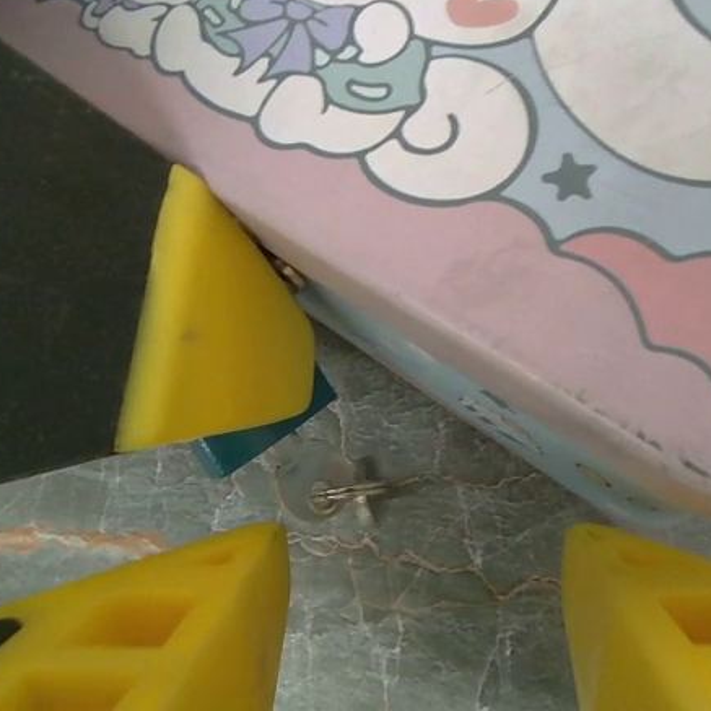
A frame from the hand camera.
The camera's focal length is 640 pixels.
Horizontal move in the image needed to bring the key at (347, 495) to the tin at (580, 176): right.
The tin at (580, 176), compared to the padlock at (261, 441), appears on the right side in the image.
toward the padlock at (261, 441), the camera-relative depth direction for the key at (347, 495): closer
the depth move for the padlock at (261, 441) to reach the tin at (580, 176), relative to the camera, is closer
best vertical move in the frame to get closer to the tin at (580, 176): up
